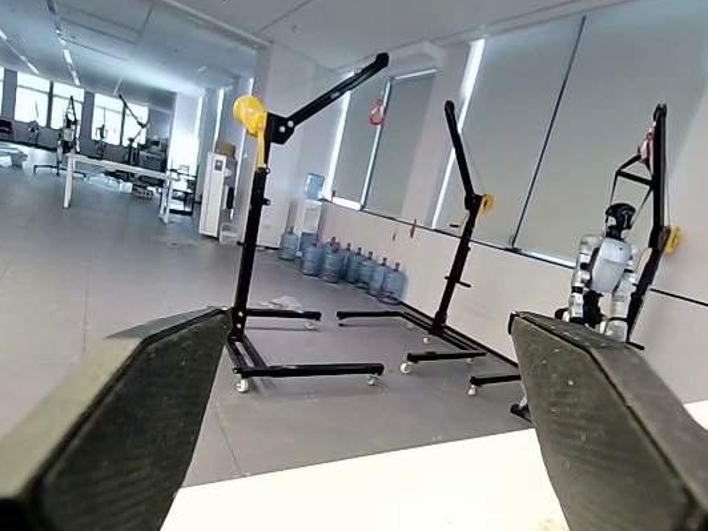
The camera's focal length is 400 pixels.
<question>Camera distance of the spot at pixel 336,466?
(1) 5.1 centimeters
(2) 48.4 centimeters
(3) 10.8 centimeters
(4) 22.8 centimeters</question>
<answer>2</answer>
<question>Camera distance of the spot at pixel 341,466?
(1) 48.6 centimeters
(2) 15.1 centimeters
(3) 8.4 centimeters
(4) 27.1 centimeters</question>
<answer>1</answer>
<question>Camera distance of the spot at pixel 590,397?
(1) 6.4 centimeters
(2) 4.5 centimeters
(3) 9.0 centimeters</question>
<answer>1</answer>
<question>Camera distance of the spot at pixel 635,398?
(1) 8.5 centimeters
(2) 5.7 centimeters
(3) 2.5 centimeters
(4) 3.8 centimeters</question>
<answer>2</answer>
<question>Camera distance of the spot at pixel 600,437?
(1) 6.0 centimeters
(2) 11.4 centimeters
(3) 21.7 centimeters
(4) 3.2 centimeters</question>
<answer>1</answer>
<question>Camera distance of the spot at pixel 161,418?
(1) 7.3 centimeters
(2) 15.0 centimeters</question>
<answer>1</answer>
